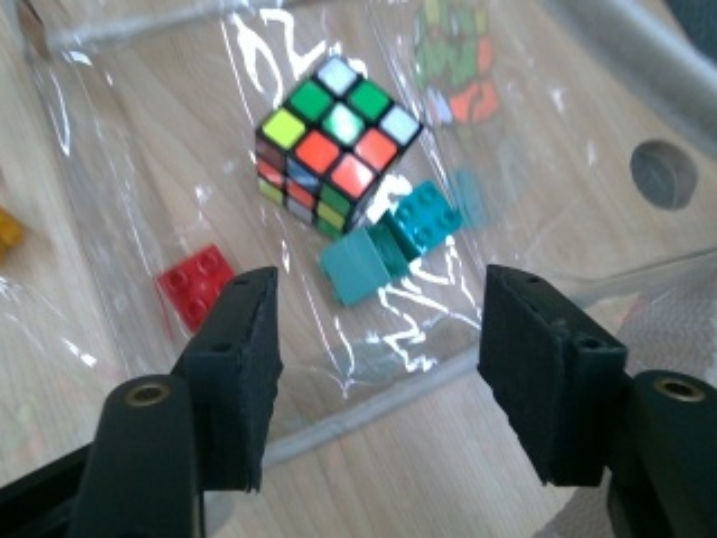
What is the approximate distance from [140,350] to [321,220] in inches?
4.29

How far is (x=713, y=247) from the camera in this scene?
12.80 inches

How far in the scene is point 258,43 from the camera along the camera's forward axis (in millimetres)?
283

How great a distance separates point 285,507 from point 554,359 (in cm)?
19.9

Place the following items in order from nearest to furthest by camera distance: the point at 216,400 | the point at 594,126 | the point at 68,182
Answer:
the point at 216,400 → the point at 68,182 → the point at 594,126

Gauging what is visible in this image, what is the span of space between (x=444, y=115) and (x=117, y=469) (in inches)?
11.25

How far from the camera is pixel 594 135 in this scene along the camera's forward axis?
32.5 centimetres

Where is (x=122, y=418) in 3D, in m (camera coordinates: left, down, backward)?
(0.030, 0.019, -0.060)

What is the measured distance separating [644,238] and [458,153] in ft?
0.434

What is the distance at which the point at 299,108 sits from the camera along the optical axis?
0.215 metres

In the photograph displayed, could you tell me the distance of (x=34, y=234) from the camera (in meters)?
0.232

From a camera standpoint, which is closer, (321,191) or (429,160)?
(321,191)

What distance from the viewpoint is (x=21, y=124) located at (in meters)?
0.242

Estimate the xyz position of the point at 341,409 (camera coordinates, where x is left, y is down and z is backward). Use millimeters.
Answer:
(9, 71, -246)

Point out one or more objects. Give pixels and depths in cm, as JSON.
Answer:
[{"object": "cube", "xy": [337, 146], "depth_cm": 21.5}]

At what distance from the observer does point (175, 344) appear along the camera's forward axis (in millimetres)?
236

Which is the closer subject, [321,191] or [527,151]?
[321,191]

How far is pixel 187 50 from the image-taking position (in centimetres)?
27.2
